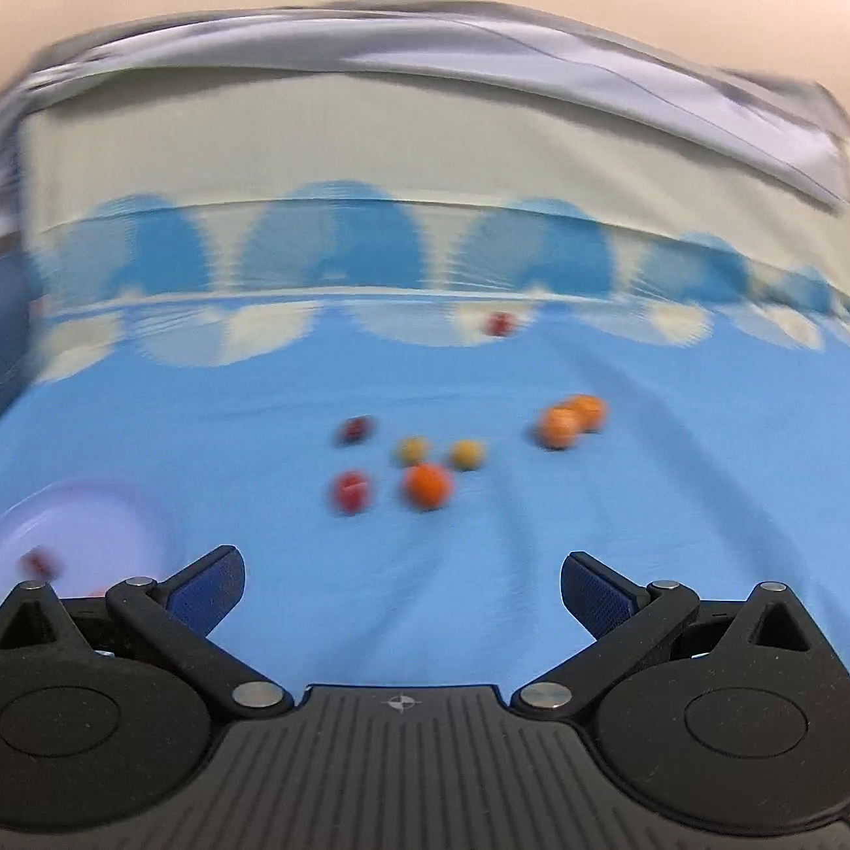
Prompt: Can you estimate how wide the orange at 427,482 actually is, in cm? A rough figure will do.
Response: 4

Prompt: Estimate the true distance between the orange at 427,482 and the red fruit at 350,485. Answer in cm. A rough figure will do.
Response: 6

